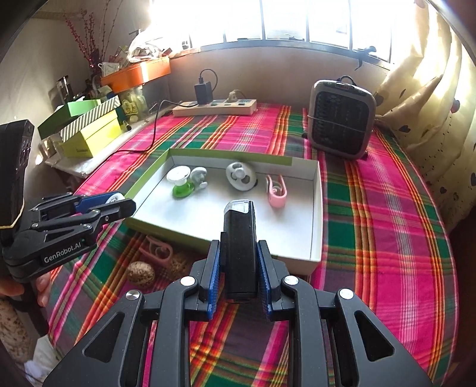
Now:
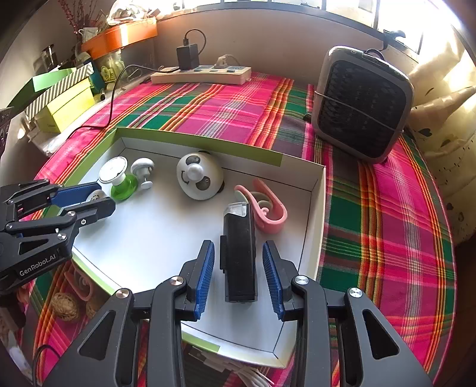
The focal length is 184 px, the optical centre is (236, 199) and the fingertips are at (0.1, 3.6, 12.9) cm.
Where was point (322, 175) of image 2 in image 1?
[317, 167]
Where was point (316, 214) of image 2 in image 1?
[317, 195]
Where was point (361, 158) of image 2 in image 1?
[345, 157]
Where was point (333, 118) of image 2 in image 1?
[321, 132]
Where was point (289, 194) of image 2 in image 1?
[299, 183]
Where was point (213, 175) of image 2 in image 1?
[250, 174]
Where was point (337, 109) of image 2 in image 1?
[323, 126]
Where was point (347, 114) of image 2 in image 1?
[330, 128]
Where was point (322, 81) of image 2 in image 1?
[311, 107]
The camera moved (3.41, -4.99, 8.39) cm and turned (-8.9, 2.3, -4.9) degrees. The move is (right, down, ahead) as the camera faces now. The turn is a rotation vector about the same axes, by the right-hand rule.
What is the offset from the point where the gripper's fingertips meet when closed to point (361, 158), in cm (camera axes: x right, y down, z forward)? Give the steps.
Same point in image 1: (345, 157)
Lens distortion: large, but it has little effect on this depth
Corrected for the turn = (345, 157) rotated by (8.9, -2.3, 4.9) degrees = (344, 137)
Disparity in y = 137 − 158 = -21 px
Pixels from centre = 137 − 199 = -62 px
Depth = (focal length × move down − pixels from centre × move ahead) / disparity = (184 × (-4.99) − (-62) × 8.39) / (-21) = (-918.16 − (-520.18)) / (-21) = -397.98 / (-21) = 19.0 cm
Right of the camera ≈ 15.8 cm
Down from the camera ≈ -5.3 cm
From the fingertips = (right, down, depth) − fingertips = (15.8, -5.3, 19.0) − (0.1, 3.6, 12.9) = (15.7, -8.9, 6.1) cm
Would closing now pinch that exact spot? no
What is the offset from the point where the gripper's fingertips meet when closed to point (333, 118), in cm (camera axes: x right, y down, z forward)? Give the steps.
Same point in image 1: (321, 132)
Lens distortion: too large to triangulate
Depth ≈ 18.0 cm
Right of the camera ≈ 11.5 cm
Down from the camera ≈ -9.6 cm
From the fingertips = (right, down, depth) − fingertips = (11.5, -9.6, 18.0) − (0.1, 3.6, 12.9) = (11.4, -13.2, 5.1) cm
Would closing now pinch that exact spot? no
